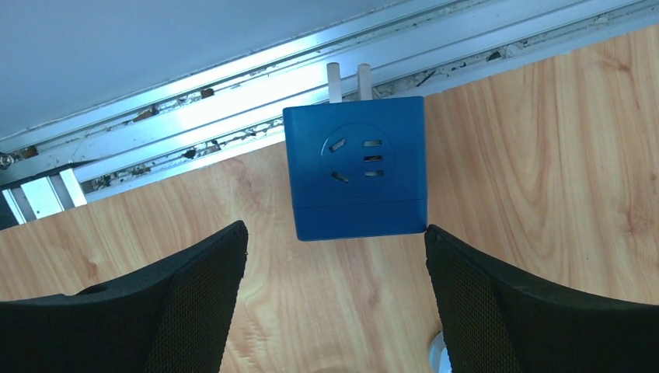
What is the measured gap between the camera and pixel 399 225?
0.15 metres

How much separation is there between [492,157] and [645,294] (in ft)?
0.44

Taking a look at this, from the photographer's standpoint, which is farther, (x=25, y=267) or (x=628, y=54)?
(x=25, y=267)

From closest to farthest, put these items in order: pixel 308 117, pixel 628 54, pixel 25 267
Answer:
pixel 308 117 < pixel 628 54 < pixel 25 267

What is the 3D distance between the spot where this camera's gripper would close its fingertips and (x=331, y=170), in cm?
2.8

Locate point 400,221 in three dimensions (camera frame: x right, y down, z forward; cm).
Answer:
(2.8, 1.3, 14.6)

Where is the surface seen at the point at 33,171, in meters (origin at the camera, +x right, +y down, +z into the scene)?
(-0.213, -0.013, 0.234)

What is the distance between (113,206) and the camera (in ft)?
0.69

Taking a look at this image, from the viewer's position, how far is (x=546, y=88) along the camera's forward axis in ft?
0.63

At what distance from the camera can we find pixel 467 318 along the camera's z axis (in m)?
0.10

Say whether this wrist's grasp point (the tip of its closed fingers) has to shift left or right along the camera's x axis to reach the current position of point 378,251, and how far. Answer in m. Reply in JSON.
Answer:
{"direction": "right", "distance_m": 0.027}

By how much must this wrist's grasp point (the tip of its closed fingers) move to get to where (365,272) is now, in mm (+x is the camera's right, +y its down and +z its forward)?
(20, 34, 64)

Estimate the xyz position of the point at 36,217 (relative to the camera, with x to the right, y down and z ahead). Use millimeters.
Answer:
(-210, 20, 232)

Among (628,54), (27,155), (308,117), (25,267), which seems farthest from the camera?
(27,155)

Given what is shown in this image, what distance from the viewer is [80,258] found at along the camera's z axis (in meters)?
0.22

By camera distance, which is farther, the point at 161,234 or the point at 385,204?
the point at 161,234

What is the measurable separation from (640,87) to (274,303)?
10.01 inches

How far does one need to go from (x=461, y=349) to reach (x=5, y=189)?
0.30 metres

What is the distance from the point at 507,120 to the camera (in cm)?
19.5

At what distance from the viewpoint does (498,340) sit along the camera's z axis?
0.272 feet

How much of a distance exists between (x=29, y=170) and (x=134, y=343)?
0.801ft

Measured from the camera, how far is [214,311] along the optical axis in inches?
4.53

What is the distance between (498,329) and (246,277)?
16.7 cm

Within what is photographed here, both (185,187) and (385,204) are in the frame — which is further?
(185,187)

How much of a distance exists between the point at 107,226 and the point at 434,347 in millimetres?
224

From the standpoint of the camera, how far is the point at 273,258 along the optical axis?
21.4cm

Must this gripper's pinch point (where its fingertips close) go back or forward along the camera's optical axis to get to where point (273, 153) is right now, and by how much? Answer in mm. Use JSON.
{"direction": "forward", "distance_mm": 54}
